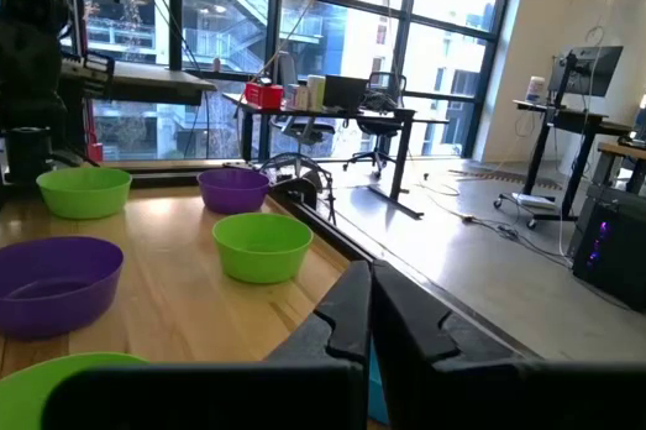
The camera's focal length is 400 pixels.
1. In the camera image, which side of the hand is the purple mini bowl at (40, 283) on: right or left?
Left
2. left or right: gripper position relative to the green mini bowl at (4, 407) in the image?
Right
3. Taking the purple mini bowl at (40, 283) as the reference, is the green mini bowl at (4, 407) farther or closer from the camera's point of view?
Closer
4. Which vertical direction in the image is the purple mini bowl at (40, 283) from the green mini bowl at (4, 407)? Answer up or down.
Up
